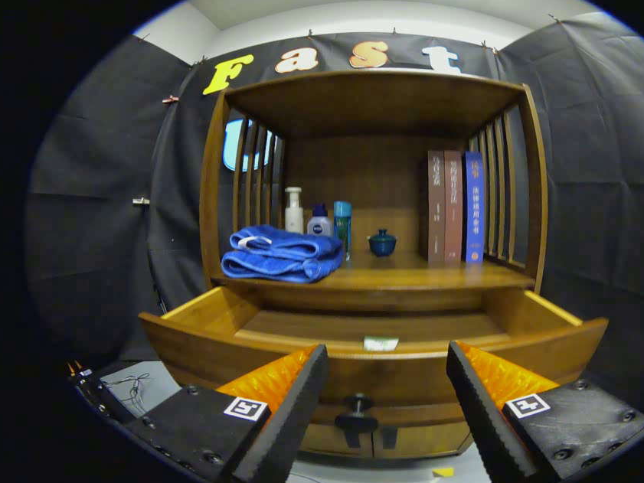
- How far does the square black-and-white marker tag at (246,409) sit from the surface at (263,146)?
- 60.2 centimetres.
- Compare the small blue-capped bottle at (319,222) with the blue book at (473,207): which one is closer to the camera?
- The blue book.
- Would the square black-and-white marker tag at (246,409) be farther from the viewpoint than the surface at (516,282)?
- No.
